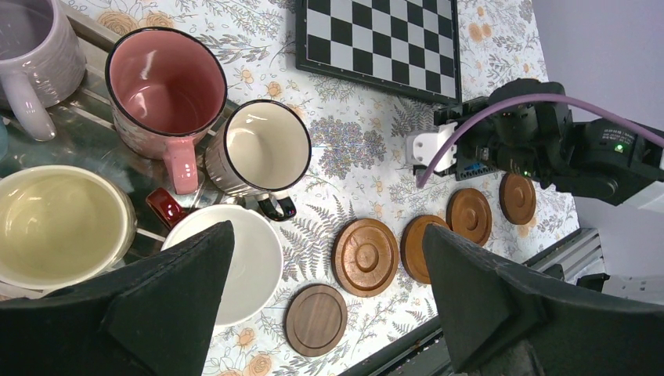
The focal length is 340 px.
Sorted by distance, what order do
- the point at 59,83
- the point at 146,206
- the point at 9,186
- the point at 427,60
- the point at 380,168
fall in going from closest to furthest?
the point at 9,186 < the point at 59,83 < the point at 146,206 < the point at 380,168 < the point at 427,60

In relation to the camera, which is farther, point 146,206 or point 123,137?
point 146,206

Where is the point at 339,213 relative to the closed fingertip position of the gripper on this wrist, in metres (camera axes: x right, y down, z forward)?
(0.010, 0.012, 0.316)

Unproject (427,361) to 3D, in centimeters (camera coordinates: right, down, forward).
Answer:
(14.7, 26.5, 52.2)

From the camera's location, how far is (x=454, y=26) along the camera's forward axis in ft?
1.954

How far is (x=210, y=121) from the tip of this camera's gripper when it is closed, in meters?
0.176

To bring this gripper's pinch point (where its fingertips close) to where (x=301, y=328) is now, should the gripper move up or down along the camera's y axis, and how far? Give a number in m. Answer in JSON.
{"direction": "down", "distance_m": 0.152}

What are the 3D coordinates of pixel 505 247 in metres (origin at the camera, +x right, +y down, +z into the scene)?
(0.333, 0.109, 0.649)

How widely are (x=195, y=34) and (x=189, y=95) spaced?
8.4 centimetres

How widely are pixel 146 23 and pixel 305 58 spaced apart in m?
0.183

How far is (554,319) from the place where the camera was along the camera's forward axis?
0.064 meters

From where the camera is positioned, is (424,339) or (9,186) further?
(424,339)

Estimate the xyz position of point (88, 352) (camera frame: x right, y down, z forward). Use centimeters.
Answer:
(-4.5, 3.0, 6.1)

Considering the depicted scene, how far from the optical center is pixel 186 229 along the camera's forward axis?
0.297m

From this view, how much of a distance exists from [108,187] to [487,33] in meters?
0.718

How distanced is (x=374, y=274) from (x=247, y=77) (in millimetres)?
313

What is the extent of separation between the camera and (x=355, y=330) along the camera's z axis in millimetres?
462

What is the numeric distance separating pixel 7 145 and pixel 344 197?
354mm

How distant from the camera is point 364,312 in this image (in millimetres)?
473

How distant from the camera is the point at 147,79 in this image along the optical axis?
329 millimetres

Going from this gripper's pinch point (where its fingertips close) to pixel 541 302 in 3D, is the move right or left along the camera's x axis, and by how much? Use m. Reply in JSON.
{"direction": "right", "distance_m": 0.045}

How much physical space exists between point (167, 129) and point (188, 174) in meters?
0.124

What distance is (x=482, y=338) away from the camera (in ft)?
0.309

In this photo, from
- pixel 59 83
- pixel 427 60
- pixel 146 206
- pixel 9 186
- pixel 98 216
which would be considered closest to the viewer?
pixel 9 186

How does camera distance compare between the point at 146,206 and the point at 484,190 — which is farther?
the point at 484,190

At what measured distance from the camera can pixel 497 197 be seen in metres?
0.649

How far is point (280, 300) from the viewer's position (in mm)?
412
